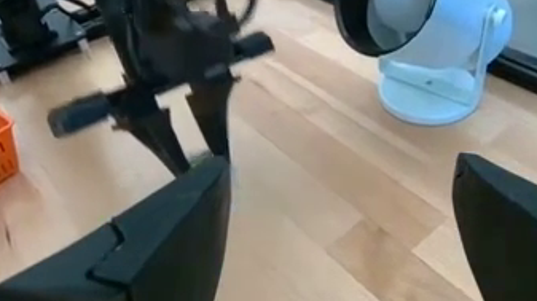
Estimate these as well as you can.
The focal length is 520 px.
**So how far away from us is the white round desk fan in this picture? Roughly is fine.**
443 mm

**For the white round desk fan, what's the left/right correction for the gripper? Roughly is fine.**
95 mm right

